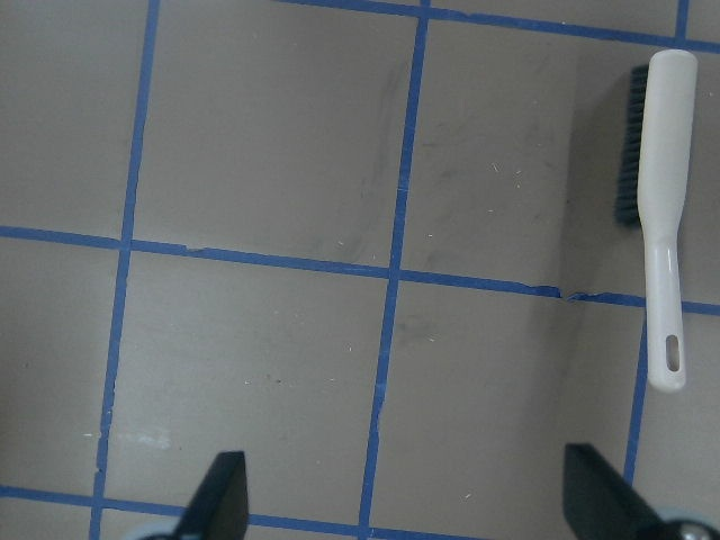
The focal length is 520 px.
Move the jaws to point at the brush at <658, 215>: how far each way?
A. 225 mm left, 76 mm down
B. 225 mm right, 76 mm up
C. 225 mm left, 76 mm up
D. 225 mm right, 76 mm down
B

In this picture, how far from the camera is the brush at <658, 215>?
A. 785 mm
B. 422 mm
B

